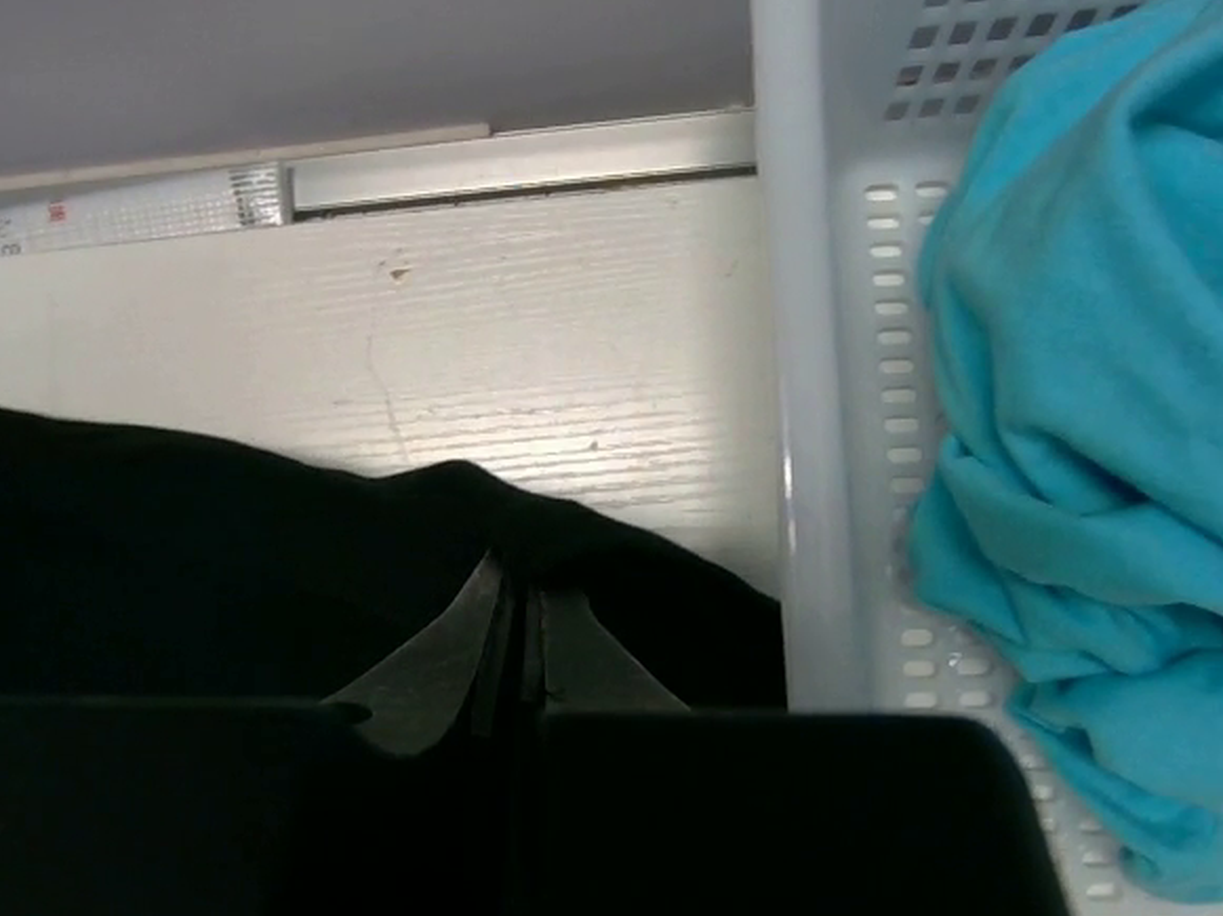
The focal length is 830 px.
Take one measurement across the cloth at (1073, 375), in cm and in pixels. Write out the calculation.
Physical size ≈ 20.2 cm
Endpoints: (1073, 34), (1073, 784)
Size in the image = 784 − 34 = 750 px
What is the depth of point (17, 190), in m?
0.309
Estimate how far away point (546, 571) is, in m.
0.128
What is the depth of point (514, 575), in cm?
12.5
